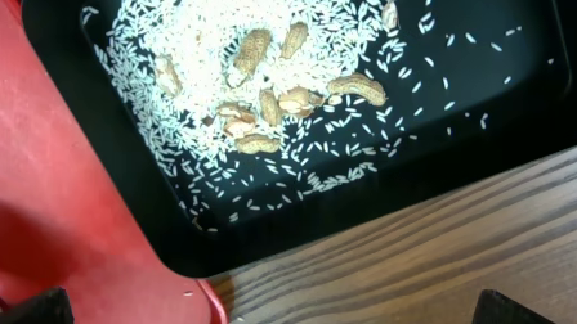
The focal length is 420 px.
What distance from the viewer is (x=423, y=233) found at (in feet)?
0.91

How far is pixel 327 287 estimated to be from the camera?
29.5 cm

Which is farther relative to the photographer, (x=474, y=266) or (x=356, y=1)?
(x=474, y=266)

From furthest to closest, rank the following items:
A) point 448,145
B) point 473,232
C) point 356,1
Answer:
point 473,232 > point 448,145 > point 356,1

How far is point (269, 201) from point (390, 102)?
0.10 meters

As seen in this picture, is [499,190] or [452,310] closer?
[499,190]

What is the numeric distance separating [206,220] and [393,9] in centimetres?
17.4

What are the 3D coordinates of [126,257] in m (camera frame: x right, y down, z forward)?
(-0.115, 0.068, 0.292)

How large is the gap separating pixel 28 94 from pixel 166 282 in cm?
15.6

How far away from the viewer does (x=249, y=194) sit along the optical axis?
10.67 inches

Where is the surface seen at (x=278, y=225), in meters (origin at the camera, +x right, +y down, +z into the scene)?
(-0.006, 0.040, 0.267)

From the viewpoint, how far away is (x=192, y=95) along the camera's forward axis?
0.816 feet

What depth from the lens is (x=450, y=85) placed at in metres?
0.24

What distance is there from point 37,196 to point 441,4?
282 mm

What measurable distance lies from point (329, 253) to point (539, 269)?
139 mm

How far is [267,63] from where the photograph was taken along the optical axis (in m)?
0.24

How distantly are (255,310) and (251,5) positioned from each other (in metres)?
0.21

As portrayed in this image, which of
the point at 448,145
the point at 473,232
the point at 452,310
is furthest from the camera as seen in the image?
the point at 452,310

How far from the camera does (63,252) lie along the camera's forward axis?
0.963 feet

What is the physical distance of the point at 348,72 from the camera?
241mm

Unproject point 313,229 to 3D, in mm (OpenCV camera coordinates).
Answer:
(15, 40, 251)

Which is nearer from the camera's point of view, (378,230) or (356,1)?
(356,1)

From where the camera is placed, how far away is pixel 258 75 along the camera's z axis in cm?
24.2
